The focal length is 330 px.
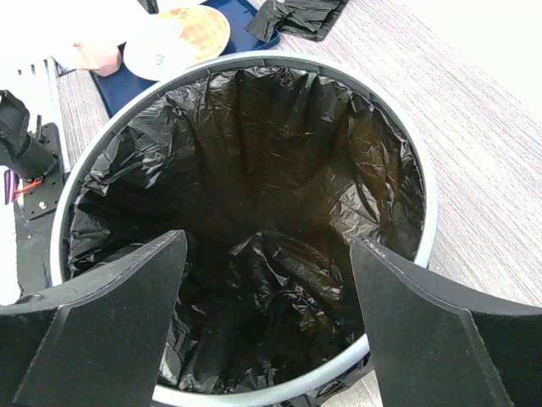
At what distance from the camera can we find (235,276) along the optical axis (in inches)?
16.03

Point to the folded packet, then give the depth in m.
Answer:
[298, 17], 0.658 m

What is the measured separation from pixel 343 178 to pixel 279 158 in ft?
0.245

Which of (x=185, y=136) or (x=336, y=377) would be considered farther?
(x=185, y=136)

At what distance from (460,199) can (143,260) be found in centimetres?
45.3

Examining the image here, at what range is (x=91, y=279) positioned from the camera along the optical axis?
9.1 cm

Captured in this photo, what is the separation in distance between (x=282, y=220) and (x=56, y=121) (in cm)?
51.4

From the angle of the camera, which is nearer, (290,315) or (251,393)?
(251,393)

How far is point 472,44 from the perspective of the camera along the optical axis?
566mm

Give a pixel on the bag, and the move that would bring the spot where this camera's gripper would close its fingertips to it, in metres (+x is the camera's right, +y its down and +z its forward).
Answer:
(254, 153), offset (-0.015, -0.069, 0.188)

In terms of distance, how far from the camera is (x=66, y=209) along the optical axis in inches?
8.76

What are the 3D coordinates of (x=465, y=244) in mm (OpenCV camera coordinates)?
(247, 53, 421)

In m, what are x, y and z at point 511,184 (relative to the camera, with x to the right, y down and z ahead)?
(0.327, -0.026, 0.448)

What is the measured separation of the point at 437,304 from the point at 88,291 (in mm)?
83

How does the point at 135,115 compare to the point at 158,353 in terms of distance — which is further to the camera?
the point at 135,115

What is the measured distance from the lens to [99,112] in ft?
2.063

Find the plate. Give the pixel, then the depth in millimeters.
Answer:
(174, 38), 682 millimeters

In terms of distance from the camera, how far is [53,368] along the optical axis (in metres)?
0.063

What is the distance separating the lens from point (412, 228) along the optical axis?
19.9cm

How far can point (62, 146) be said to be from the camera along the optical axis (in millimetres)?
602
